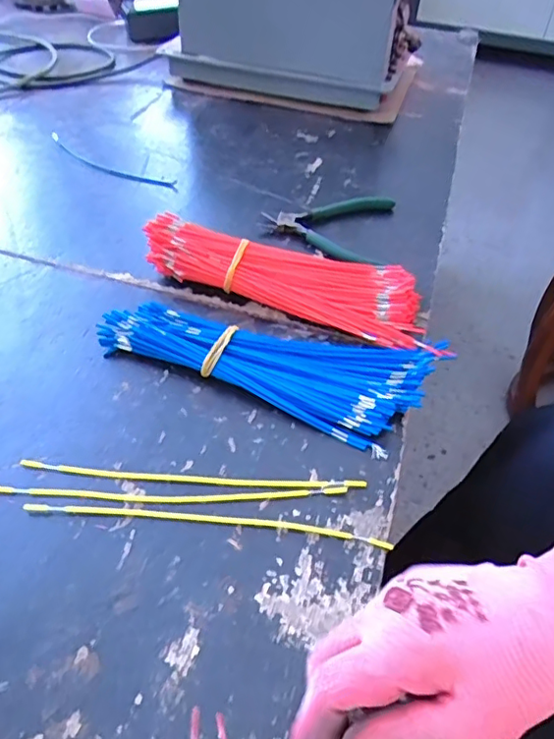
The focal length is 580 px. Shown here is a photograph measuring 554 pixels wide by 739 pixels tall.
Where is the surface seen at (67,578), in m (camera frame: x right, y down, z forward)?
(-0.122, 0.122, 0.345)

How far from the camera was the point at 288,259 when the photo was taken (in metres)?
0.506

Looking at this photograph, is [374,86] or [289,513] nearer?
[289,513]

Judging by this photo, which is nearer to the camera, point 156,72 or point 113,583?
point 113,583

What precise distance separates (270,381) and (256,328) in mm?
73

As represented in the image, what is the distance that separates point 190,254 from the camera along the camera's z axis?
505 mm

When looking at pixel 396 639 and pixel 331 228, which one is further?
pixel 331 228

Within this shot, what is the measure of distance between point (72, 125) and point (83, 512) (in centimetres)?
56.8

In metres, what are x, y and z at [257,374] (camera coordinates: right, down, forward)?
(-0.014, 0.004, 0.434)

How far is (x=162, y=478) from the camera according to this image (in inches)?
15.31

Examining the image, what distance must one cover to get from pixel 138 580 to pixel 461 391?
940 mm

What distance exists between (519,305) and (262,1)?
3.463 ft

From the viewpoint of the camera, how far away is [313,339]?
48.3 centimetres

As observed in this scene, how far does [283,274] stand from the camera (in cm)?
49.9

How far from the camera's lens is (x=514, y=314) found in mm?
1500

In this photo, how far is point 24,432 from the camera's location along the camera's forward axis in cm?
41.0

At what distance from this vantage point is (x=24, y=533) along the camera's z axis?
0.362 meters

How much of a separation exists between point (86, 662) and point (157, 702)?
0.044 meters

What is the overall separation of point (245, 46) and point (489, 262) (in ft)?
3.295

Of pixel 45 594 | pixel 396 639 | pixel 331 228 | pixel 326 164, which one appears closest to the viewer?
pixel 396 639

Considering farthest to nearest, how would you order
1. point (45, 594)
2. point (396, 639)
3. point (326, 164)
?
point (326, 164) > point (45, 594) > point (396, 639)

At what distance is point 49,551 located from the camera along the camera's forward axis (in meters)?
0.356

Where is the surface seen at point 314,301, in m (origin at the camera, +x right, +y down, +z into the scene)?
(0.032, -0.058, 0.486)
